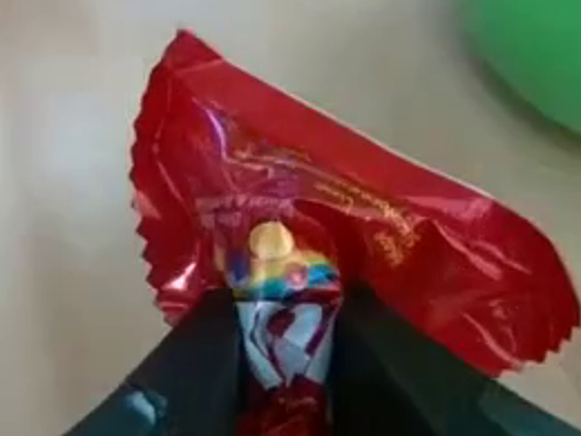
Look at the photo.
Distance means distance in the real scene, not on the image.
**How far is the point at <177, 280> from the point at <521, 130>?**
120 mm

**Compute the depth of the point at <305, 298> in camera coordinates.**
98 mm

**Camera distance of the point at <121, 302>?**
180 mm

